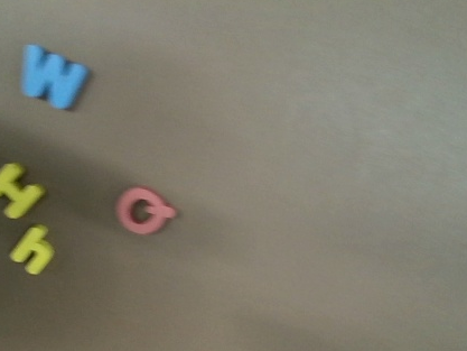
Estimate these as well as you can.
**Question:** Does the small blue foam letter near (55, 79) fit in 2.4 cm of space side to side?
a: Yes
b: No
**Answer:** b

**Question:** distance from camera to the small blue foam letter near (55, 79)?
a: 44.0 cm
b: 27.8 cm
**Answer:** b

